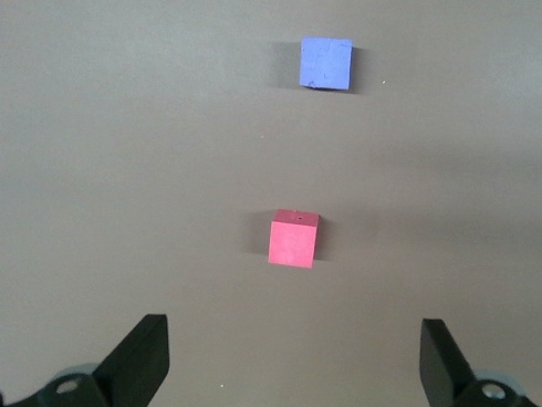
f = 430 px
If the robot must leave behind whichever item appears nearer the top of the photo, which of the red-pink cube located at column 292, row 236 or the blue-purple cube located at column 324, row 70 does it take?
the red-pink cube
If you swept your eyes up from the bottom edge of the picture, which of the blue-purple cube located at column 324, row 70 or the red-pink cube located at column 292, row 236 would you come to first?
the red-pink cube
